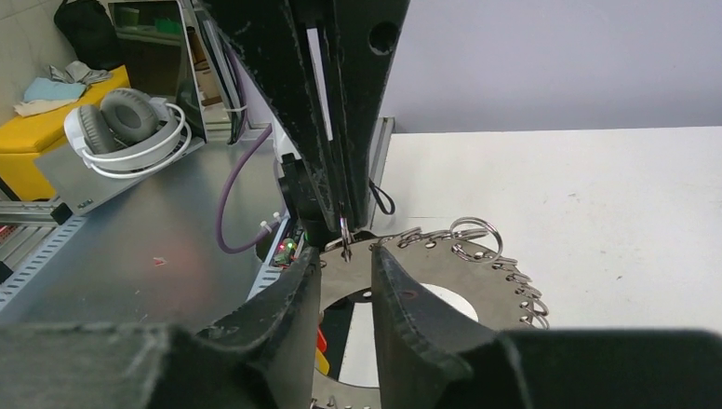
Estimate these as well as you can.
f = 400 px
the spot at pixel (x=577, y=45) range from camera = 59.7 cm
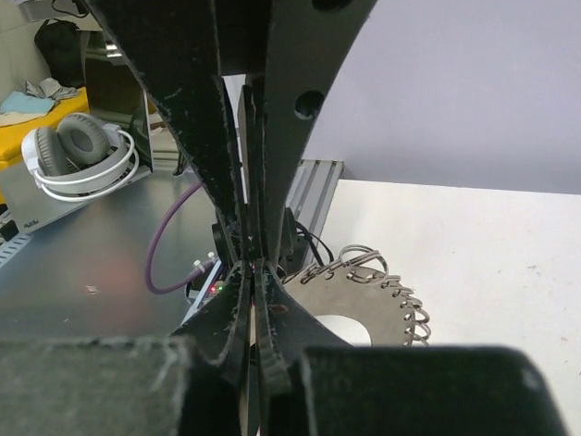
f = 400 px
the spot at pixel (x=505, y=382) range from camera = 3.2 cm
